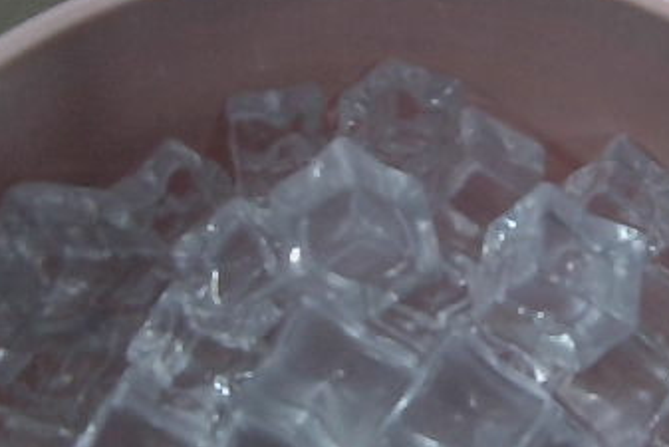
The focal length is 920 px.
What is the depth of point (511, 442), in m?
0.16
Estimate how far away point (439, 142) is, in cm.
17.3
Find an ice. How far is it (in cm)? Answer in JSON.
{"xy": [276, 132], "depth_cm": 17.2}
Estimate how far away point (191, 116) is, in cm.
16.7
